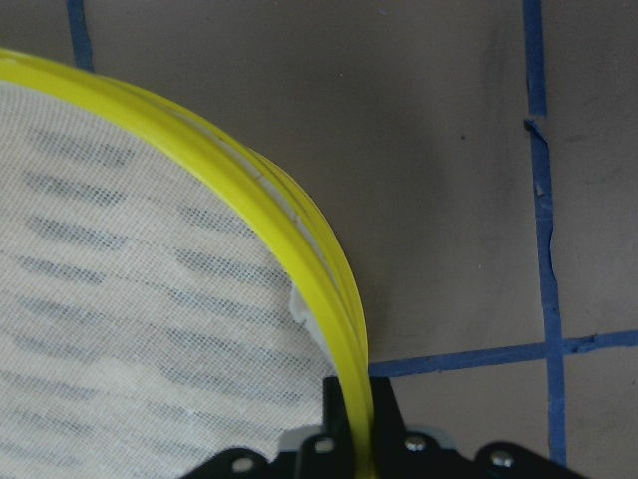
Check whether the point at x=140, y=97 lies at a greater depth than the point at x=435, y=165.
No
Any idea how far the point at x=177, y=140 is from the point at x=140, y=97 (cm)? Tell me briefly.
roughly 1.6 centimetres
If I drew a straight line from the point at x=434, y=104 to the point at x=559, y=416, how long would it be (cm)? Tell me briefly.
~19.9 centimetres
